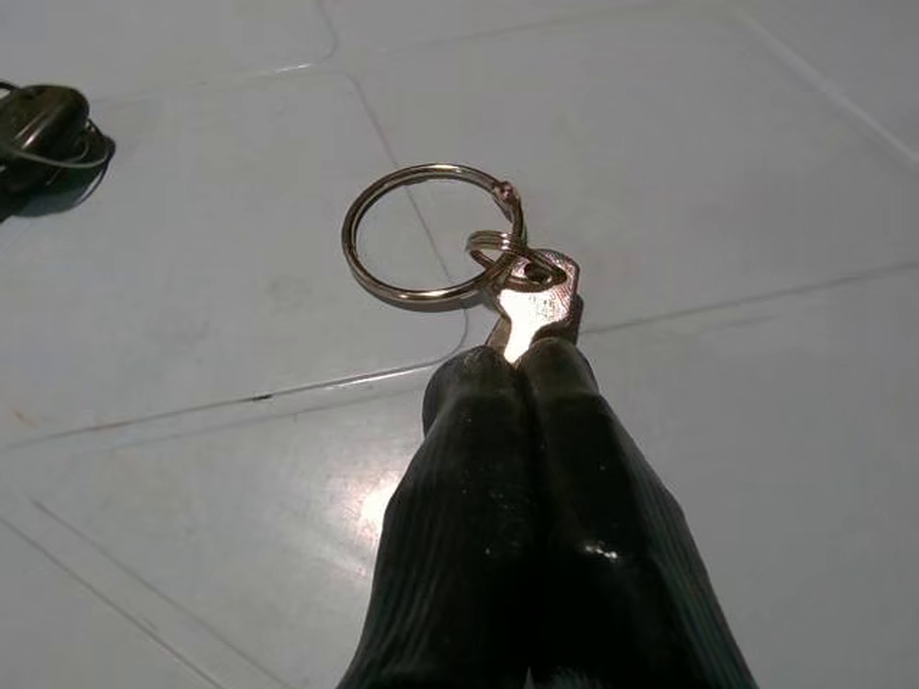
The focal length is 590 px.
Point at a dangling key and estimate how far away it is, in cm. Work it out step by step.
Position in the image: (534, 315)
Edges: (495, 301), (580, 312)
Apparent span = sqrt((580 - 495)**2 + (312 - 301)**2) = 86 px
Actual span ~ 1.9 cm
Distance from the camera = focal length * actual span / apparent span = 590 * 1.9 / 86 = 13.0 cm
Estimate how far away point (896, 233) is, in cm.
13.8
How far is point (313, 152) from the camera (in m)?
0.160
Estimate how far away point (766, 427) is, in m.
0.111
